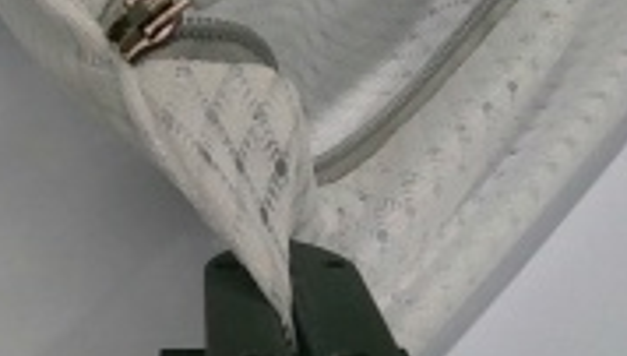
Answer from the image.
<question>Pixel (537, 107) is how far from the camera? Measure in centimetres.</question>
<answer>17.2</answer>
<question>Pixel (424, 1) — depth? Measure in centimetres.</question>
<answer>17.6</answer>
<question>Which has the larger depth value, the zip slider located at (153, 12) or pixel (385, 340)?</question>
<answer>zip slider located at (153, 12)</answer>
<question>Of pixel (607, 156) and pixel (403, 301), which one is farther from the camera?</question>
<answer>pixel (607, 156)</answer>
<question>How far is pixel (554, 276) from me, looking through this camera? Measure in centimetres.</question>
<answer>17.2</answer>
